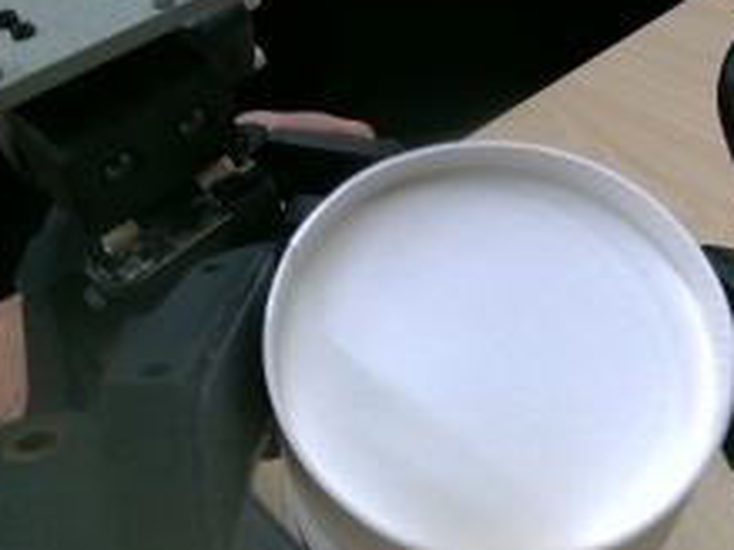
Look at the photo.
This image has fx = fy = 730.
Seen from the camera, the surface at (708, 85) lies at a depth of 0.389 m.
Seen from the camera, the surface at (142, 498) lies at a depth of 0.070 m.
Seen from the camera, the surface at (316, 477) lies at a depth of 0.074 m.
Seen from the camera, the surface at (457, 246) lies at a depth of 0.086 m.
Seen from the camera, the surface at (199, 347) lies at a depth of 0.076 m.
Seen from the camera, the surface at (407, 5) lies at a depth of 0.925 m.
